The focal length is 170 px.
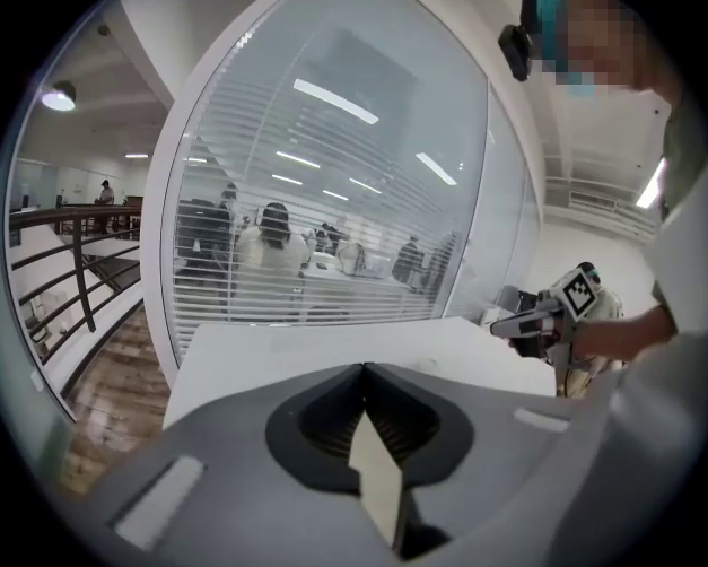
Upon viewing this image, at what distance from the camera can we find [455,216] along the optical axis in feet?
2.153

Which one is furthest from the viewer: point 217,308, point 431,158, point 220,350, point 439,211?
point 439,211

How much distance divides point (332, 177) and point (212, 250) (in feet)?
1.088

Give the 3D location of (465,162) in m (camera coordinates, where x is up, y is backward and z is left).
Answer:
(0.548, -0.583, -0.501)

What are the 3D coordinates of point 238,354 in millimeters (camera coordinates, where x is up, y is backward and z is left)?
(-137, -280, 223)

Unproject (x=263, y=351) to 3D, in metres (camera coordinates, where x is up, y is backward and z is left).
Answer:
(-0.139, -0.310, 0.183)

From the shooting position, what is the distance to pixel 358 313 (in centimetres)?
55.8

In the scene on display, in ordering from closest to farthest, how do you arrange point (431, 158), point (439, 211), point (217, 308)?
point (217, 308), point (431, 158), point (439, 211)

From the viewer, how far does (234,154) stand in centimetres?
26.7

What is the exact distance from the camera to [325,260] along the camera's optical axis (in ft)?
1.484

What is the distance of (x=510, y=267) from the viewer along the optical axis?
1338 mm

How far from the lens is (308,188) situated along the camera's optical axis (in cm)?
37.3

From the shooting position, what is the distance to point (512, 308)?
6.454 ft

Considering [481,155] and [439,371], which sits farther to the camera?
[481,155]

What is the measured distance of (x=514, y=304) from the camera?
6.460ft

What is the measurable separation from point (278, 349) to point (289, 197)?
1.128ft

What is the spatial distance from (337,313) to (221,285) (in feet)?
1.057

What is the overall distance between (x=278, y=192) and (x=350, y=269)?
27.9 centimetres

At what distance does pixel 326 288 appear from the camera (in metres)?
0.479

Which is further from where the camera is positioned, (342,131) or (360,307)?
(360,307)

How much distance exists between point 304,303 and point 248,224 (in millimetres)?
244

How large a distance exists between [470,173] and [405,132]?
42.6 cm

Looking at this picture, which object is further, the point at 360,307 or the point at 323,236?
the point at 360,307
